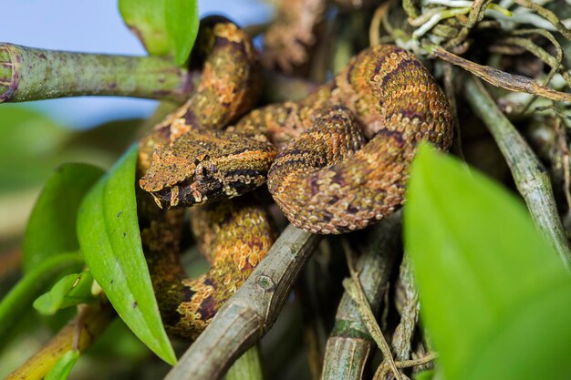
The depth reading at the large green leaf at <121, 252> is 226 mm.
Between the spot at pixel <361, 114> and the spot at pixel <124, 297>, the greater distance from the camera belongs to the spot at pixel <361, 114>.
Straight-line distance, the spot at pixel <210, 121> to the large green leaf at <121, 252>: 66 mm.
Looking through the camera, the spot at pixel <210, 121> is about 276 mm away.
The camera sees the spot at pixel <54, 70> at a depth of 247 mm.
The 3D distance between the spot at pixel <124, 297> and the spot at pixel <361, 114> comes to 95 mm.
